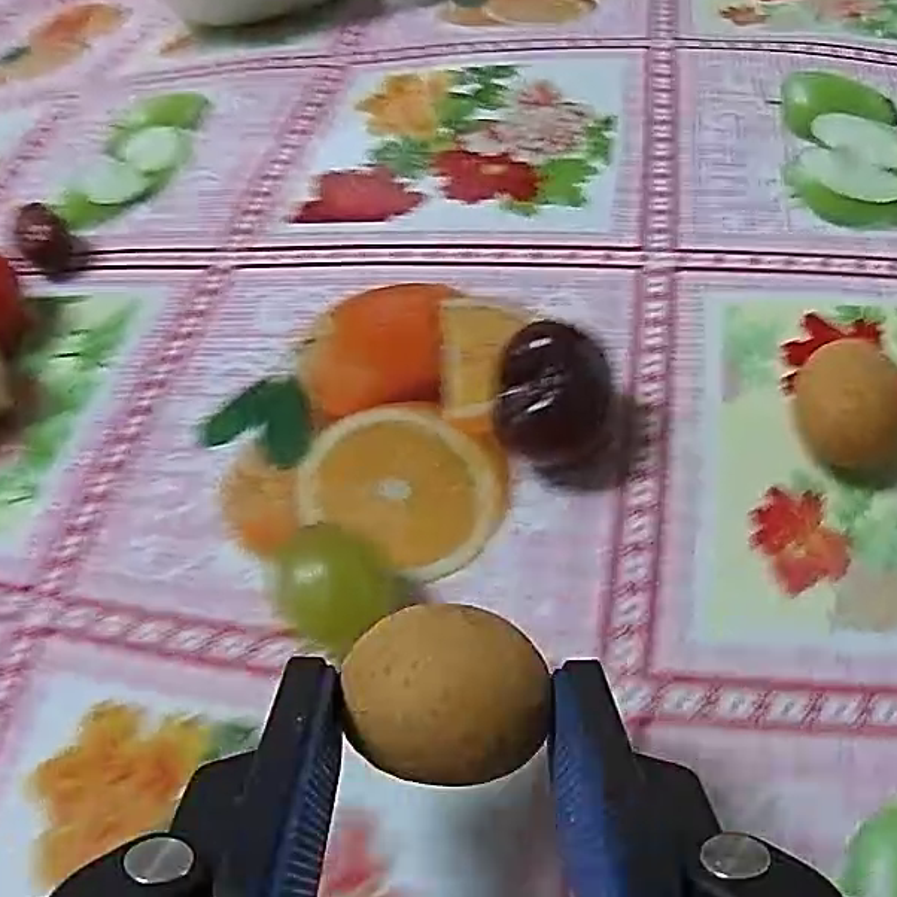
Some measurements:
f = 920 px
Question: Tell me the distance from the viewpoint to the round brown fruit. Use cm.
Answer: 11.3

Question: What would you say the width of the round brown fruit is in cm?
Answer: 2.7

